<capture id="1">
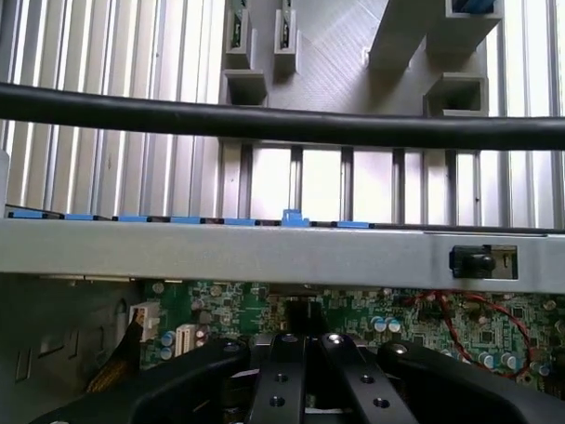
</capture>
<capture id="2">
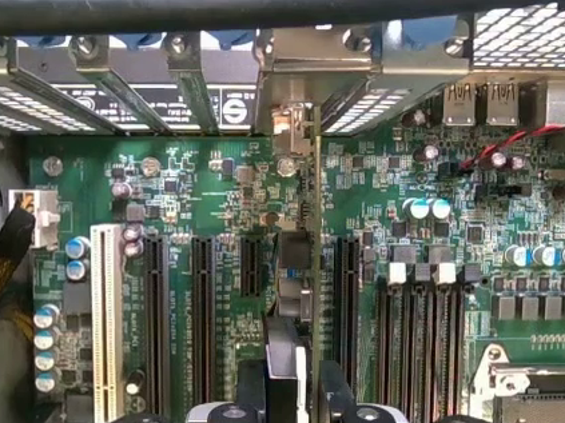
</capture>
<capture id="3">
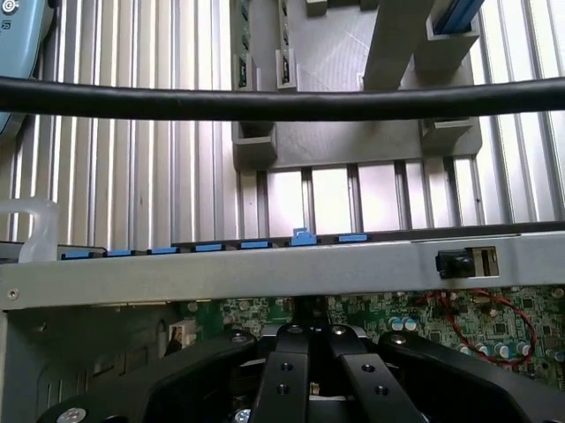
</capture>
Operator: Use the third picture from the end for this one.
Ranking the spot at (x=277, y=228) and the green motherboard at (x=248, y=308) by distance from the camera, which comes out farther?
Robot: green motherboard at (x=248, y=308)
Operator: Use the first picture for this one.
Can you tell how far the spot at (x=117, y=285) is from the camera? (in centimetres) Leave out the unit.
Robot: 23.7
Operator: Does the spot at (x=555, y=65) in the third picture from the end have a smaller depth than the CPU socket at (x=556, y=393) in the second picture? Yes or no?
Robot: No.
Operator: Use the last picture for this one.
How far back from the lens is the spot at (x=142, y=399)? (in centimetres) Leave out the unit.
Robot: 7.6
